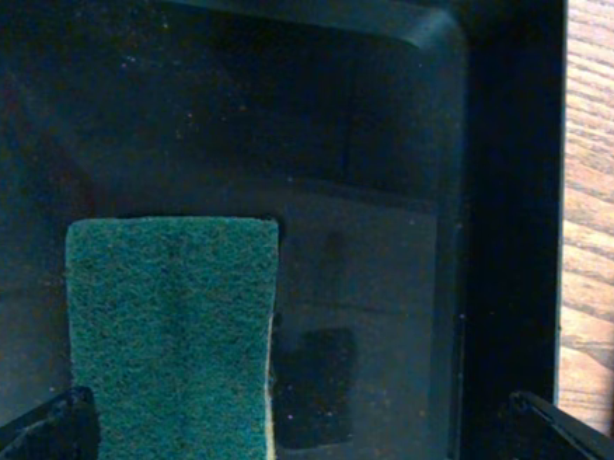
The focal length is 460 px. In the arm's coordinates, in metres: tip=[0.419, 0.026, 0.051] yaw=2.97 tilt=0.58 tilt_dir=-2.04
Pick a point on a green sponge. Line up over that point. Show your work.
Green sponge: pixel (173, 349)
Where the gripper would land: (273, 384)
Gap right in the image ≈ -0.027 m
Gap up in the image ≈ 0.011 m
Image right, in the arm's axes = (cos(yaw), sin(yaw)) = (cos(2.97), sin(2.97)) = (-0.985, 0.171)
Image up, in the arm's axes = (-sin(yaw), cos(yaw)) = (-0.171, -0.985)
Move = gap right × image right + gap up × image up = -0.027 × (-0.985, 0.171) + 0.011 × (-0.171, -0.985) = (0.025, -0.015) m
Goal = tip + move = (0.419, 0.026) + (0.025, -0.015) = (0.444, 0.011) m
Distance to move = √(0.025² + (-0.015)²) = 0.029 m
Lined up to begin with (within 0.02 m)? 0.029 ≥ 0.02, so no
